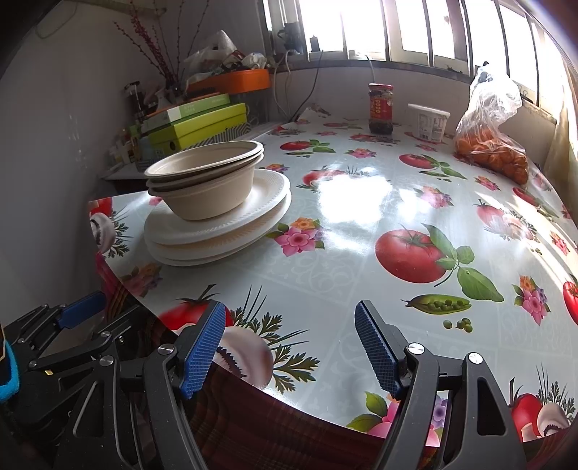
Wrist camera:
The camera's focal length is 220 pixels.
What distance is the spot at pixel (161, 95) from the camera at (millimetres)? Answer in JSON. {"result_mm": 681}
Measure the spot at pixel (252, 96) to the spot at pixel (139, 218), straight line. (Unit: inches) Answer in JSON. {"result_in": 24}
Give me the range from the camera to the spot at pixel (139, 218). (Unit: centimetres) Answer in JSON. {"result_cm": 27}
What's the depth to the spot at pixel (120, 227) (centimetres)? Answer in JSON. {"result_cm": 24}
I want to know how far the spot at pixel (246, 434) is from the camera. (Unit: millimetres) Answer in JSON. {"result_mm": 99}
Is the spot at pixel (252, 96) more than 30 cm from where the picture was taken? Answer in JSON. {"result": true}
